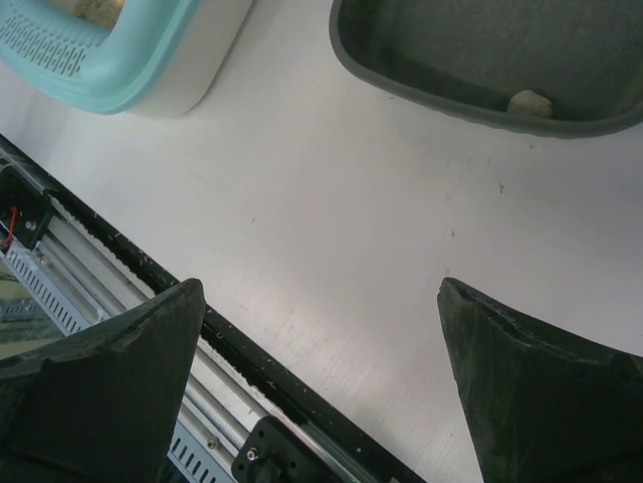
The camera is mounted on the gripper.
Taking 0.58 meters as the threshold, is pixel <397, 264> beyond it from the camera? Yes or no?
no
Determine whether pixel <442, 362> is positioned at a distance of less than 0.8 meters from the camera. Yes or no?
yes
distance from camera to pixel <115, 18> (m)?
0.514
